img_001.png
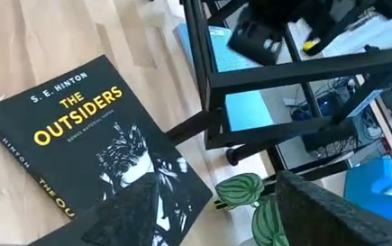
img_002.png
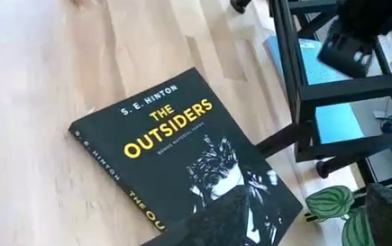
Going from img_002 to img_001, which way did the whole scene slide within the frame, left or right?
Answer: left
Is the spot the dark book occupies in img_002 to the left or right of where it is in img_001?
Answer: right
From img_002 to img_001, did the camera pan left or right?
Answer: right
